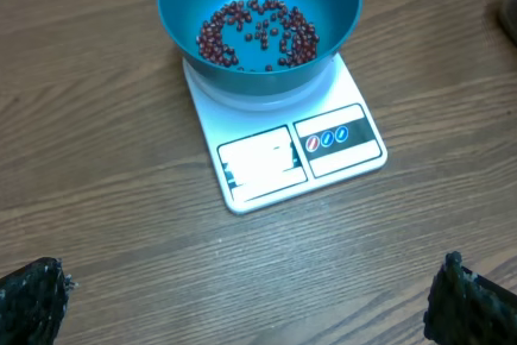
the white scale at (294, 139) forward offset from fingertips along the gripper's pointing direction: 245 mm
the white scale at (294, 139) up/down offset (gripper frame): 78 mm down
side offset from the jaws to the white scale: 36 mm right
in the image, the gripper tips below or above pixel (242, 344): above
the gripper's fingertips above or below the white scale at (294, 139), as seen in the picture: below
